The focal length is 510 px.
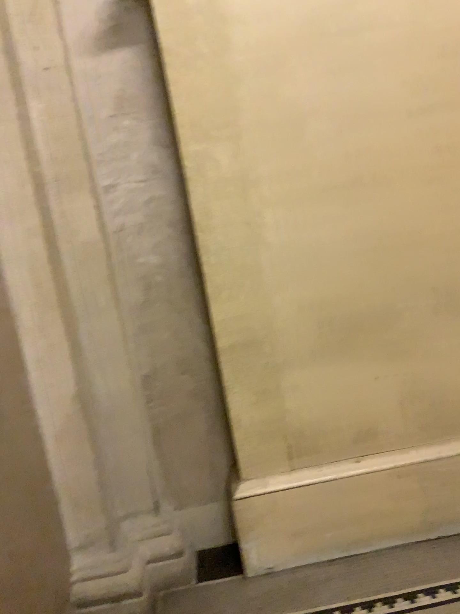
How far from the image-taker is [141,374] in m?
2.34

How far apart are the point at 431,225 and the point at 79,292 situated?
4.92ft

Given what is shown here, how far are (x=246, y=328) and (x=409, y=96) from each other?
1.16 m

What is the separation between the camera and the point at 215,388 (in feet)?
7.41

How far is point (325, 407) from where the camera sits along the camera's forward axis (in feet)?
7.17

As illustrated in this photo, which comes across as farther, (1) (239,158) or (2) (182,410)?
(2) (182,410)

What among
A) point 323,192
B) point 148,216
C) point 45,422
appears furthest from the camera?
point 148,216

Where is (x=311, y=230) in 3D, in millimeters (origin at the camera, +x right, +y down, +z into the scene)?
(341, -288, 2104)

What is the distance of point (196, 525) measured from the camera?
2.43 metres

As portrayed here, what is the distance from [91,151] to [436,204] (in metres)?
1.49

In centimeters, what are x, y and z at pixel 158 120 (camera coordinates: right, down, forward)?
(-31, -79, 224)

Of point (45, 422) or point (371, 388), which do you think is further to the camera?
point (371, 388)

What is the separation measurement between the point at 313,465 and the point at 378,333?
0.63 meters

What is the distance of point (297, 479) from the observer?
7.08 ft

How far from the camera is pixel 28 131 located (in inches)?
80.0

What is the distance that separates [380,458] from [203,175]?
1.41m

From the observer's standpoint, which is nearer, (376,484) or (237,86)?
(237,86)

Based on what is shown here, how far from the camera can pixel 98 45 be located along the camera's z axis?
218 cm

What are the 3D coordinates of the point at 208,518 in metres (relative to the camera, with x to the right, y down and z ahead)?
(-0.10, 1.04, 2.43)

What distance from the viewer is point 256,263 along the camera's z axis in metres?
2.10

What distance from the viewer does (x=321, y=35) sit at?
2.03 metres

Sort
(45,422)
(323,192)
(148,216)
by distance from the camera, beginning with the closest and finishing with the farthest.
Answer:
(45,422) < (323,192) < (148,216)

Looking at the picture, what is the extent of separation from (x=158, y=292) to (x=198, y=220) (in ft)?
1.43
